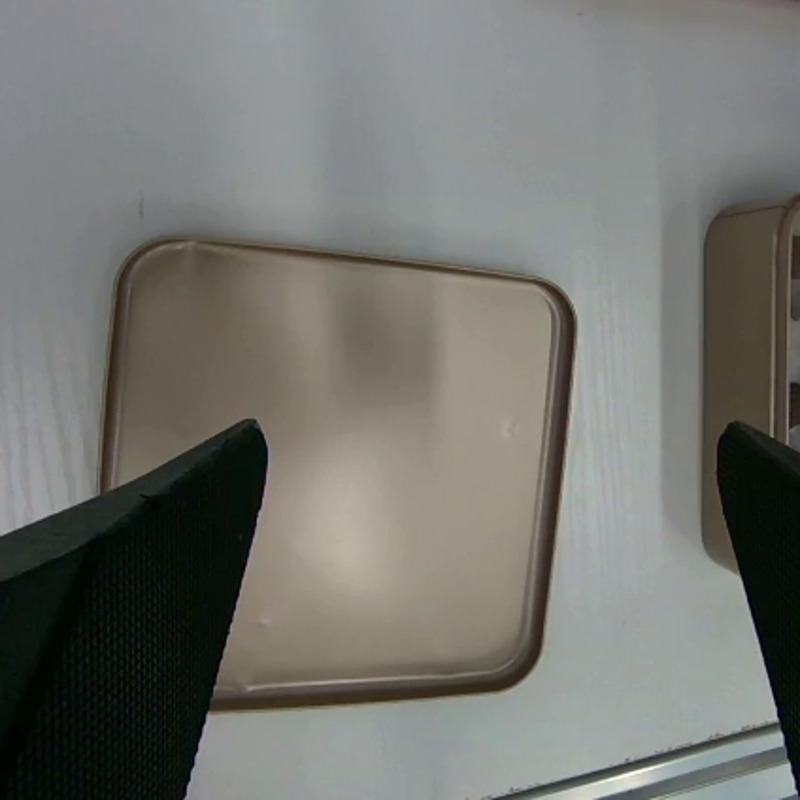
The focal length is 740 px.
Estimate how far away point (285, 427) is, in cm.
30.2
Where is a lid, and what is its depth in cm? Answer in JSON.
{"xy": [338, 442], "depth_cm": 30.9}
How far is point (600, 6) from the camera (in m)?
0.333
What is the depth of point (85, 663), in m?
0.085
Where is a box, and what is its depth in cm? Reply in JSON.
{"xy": [742, 366], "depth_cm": 33.5}
